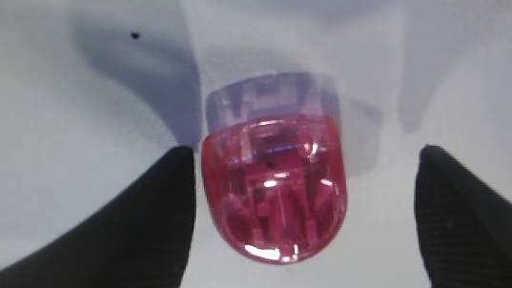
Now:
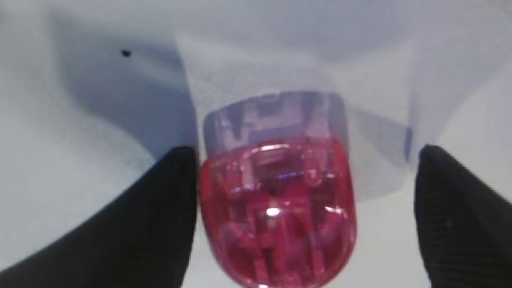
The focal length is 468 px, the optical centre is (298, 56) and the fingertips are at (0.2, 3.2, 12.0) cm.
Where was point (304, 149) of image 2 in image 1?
[299, 124]
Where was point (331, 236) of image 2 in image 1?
[323, 208]
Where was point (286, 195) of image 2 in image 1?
[282, 167]
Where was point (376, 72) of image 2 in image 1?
[364, 56]
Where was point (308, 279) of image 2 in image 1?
[302, 247]
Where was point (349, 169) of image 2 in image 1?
[341, 146]
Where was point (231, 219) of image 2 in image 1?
[230, 190]
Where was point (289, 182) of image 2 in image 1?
[285, 155]
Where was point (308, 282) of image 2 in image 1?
[302, 250]
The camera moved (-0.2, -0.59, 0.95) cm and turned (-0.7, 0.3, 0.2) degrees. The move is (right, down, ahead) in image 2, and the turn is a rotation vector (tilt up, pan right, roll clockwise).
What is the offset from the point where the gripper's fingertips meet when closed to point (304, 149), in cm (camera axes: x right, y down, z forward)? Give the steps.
In image 1: (299, 124)
Lens distortion: small
With the camera's turn undone = (299, 124) rotated by (0.7, -0.3, -0.2) degrees = (297, 118)
Shift in y = 118 - 149 = -31 px
Pixels from centre = 118 - 56 = 62 px
Depth = (focal length * move down - pixels from centre * move ahead) / shift = (468 * (-0.59) - 62 * 0.95) / (-31) = (-276.12 - 58.9) / (-31) = -335.02 / (-31) = 10.8 cm
Right of the camera = (x - centre x) * depth / focal length = (304 - 298) * 10.8 / 468 = 0.1 cm
Down from the camera = (y - centre y) * depth / focal length = (149 - 56) * 10.8 / 468 = 2.1 cm
From the fingertips = (right, down, depth) - fingertips = (0.1, 2.1, 10.8) - (0.2, 3.2, 12.0) = (-0.1, -1.1, -1.2) cm
Between the fingers? maybe
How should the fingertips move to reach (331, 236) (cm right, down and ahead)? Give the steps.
In image 1: (323, 208)
Lens distortion: small
With the camera's turn undone = (323, 208) rotated by (0.7, -0.3, -0.2) degrees = (321, 202)
Shift in y = 202 - 236 = -34 px
Pixels from centre = 202 - 56 = 146 px
Depth = (focal length * move down - pixels from centre * move ahead) / shift = (468 * (-0.59) - 146 * 0.95) / (-34) = (-276.12 - 138.7) / (-34) = -414.82 / (-34) = 12.2 cm
Right of the camera = (x - centre x) * depth / focal length = (331 - 298) * 12.2 / 468 = 0.9 cm
Down from the camera = (y - centre y) * depth / focal length = (236 - 56) * 12.2 / 468 = 4.7 cm
From the fingertips = (right, down, depth) - fingertips = (0.9, 4.7, 12.2) - (0.2, 3.2, 12.0) = (0.7, 1.5, 0.2) cm
Between the fingers? maybe
